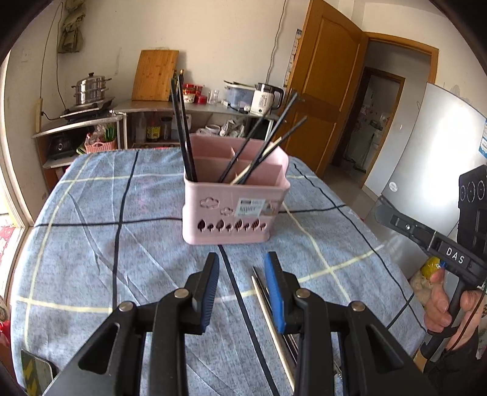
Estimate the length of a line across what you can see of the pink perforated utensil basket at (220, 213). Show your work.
Real span ≈ 13.6 cm
Opposite edges: (185, 188), (285, 196)
Span in pixels = √((285 − 185)² + (196 − 188)²) = 100 px
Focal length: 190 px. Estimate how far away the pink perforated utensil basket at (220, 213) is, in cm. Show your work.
Depth = focal length × real span ÷ span in pixels = 190 × 13.6 ÷ 100 = 25.8 cm
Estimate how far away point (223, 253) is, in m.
0.27
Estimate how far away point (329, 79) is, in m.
1.18
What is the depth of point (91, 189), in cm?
30.9
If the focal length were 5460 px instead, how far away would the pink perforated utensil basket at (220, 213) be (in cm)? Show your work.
Depth = focal length × real span ÷ span in pixels = 5460 × 13.6 ÷ 100 = 742.6 cm
